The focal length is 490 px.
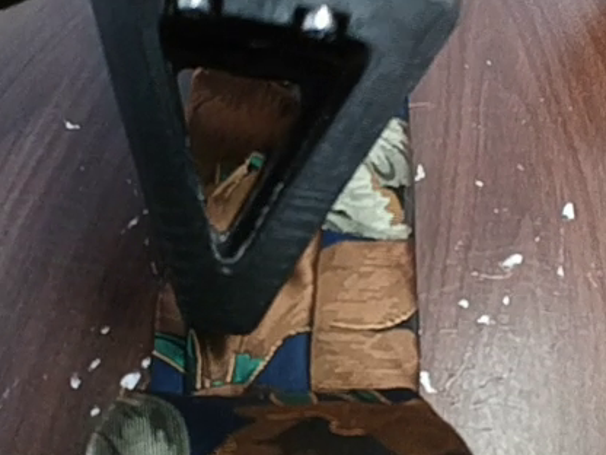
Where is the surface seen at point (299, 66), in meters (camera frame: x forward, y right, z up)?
(0.084, -0.001, 0.029)

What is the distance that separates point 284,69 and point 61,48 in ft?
0.533

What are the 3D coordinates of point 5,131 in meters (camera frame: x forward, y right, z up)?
(0.166, -0.117, 0.038)

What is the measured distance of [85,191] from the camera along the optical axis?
150 millimetres

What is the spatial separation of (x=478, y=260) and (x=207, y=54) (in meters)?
0.097

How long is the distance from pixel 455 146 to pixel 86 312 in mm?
130

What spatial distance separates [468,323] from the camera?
0.416 ft

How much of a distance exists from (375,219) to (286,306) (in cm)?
3.9

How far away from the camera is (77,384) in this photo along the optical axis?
11.4 cm

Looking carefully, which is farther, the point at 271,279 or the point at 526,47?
the point at 526,47

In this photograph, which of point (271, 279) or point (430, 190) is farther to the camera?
point (430, 190)

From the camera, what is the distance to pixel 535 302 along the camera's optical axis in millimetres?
130

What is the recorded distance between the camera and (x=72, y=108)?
173mm

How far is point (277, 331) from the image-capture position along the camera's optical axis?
11.5 cm

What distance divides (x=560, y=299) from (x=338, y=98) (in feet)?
0.314

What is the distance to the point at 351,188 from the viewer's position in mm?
143

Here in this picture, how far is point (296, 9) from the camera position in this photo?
0.068 meters

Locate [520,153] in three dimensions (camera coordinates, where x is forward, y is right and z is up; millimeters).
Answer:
(162, 78, 26)

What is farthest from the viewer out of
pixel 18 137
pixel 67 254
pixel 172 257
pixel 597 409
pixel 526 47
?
pixel 526 47

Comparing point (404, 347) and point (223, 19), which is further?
point (404, 347)

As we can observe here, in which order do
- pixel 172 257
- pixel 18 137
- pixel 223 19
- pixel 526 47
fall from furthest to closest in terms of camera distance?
1. pixel 526 47
2. pixel 18 137
3. pixel 172 257
4. pixel 223 19

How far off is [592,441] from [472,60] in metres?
0.153

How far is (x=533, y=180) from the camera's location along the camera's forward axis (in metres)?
0.156
